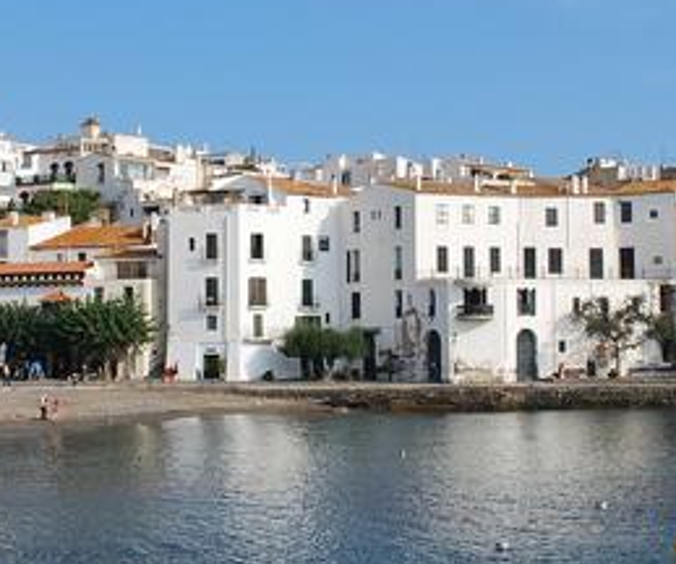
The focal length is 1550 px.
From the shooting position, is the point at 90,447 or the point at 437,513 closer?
the point at 437,513

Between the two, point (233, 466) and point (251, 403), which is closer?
point (233, 466)

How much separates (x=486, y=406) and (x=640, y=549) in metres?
40.5

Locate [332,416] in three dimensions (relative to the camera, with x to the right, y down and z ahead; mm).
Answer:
(-243, 6236, 71868)

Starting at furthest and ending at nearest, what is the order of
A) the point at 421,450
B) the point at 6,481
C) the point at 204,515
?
1. the point at 421,450
2. the point at 6,481
3. the point at 204,515

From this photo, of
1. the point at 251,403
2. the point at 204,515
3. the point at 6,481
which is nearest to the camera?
the point at 204,515

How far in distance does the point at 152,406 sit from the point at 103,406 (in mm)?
2436

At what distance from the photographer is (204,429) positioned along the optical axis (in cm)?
6581

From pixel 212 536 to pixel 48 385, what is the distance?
44078mm

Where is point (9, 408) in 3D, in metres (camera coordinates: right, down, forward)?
(-14.84, 5.71, 69.93)

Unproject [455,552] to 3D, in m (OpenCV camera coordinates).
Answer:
(2.63, 6.05, 34.76)

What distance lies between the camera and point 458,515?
4019 centimetres

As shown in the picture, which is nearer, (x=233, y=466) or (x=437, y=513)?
(x=437, y=513)

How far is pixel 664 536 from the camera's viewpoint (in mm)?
36594

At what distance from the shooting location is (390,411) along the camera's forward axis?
245 ft

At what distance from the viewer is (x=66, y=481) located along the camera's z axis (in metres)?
47.8

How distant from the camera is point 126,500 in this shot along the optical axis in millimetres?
43454

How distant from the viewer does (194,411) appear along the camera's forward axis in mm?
72682

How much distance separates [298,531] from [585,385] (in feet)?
143

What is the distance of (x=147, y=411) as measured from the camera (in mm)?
71430

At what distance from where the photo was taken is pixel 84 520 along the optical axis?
39.6 meters

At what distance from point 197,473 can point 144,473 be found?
1.69 metres

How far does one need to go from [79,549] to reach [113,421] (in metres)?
34.2
